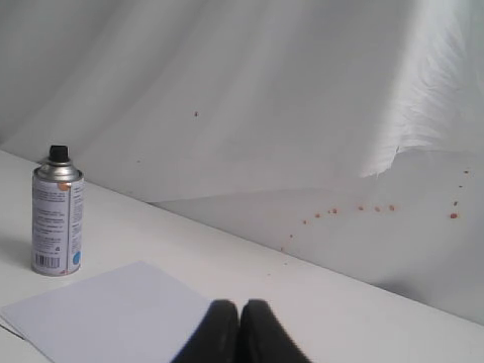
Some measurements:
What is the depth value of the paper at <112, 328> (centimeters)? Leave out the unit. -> 55.2
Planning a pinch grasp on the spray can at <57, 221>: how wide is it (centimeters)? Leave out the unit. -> 5.6
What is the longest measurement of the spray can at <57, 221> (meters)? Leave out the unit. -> 0.166
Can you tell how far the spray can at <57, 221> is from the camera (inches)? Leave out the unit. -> 23.6
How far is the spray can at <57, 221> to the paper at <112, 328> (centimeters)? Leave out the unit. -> 14.9
